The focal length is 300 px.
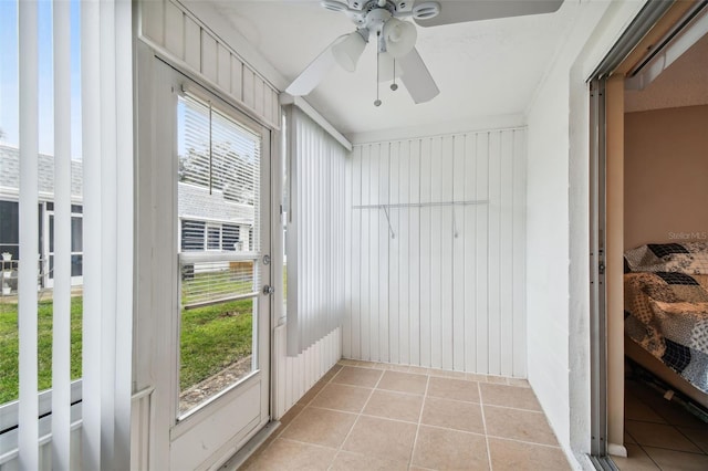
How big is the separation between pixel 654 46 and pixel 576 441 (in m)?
2.01

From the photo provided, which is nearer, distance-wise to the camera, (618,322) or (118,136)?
(118,136)

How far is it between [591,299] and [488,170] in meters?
1.57

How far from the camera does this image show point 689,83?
206 cm

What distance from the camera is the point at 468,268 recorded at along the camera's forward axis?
2.91 metres

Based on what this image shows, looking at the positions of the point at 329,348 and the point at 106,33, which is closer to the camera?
the point at 106,33

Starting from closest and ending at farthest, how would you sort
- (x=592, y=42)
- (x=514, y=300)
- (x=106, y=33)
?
1. (x=106, y=33)
2. (x=592, y=42)
3. (x=514, y=300)

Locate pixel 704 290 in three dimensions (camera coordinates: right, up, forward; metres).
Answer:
(2.26, -0.35, 1.95)

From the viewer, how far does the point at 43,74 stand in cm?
95

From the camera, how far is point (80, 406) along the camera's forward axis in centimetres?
109

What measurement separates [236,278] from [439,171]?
2.16m

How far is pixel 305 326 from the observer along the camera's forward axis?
235cm

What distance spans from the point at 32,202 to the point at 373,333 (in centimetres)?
281

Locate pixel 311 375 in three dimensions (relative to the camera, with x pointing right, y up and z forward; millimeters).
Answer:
(-371, -1221, 2639)

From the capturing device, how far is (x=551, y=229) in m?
2.02

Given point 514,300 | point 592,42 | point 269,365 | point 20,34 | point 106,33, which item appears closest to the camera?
point 20,34

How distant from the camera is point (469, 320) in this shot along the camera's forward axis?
2898 millimetres

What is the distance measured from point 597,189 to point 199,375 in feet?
7.61

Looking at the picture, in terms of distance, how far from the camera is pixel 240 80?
1.79 m

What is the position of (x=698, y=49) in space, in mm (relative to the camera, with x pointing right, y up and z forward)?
(1972, 1067, 1731)

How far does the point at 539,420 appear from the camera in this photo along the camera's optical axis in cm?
212

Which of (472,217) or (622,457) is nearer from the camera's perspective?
(622,457)

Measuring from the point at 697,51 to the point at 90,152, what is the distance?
10.1ft
